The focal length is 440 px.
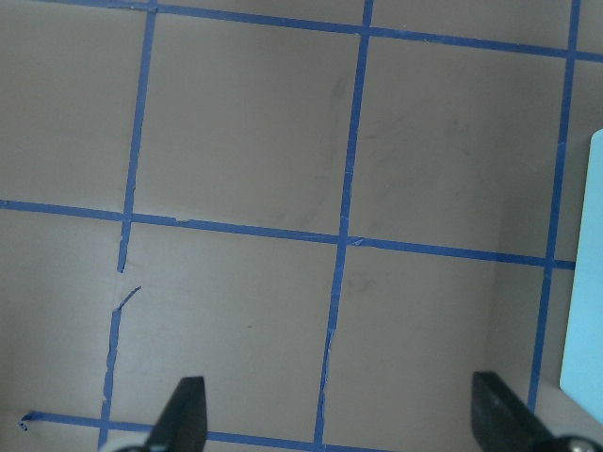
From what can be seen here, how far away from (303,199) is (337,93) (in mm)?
125

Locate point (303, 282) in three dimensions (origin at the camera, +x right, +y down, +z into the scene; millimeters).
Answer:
(-4, 67, 496)

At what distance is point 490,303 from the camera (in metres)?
0.497

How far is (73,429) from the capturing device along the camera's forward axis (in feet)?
1.631

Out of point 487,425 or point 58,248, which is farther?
point 58,248

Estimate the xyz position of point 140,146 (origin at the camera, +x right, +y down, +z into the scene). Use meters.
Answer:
(-0.189, -0.087, 0.493)

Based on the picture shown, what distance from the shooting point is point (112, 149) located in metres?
0.493

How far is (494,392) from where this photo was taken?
0.129 metres

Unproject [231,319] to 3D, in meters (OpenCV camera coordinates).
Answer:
(-0.086, 0.110, 0.496)

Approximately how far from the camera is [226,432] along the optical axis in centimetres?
49.7

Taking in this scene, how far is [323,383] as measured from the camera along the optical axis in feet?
1.631

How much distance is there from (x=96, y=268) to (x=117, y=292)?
0.036 meters

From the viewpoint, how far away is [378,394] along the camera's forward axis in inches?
19.59

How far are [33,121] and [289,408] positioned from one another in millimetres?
439

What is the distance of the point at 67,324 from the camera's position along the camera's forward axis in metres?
0.496

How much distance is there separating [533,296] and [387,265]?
0.171m

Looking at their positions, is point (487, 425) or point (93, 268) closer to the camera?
point (487, 425)

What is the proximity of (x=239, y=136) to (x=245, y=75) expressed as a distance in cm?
6.8

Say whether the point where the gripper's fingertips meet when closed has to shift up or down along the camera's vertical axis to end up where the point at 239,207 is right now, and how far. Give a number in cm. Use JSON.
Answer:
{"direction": "up", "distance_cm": 7.8}

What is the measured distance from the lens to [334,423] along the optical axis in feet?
1.633

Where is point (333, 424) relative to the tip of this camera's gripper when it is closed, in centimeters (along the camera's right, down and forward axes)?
(1.9, 17.0, 33.8)

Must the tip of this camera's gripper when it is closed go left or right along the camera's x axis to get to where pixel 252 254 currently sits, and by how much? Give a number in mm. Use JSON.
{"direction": "left", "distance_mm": 72}

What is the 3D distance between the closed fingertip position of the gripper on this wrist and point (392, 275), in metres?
0.347

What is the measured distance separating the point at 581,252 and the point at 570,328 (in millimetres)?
86
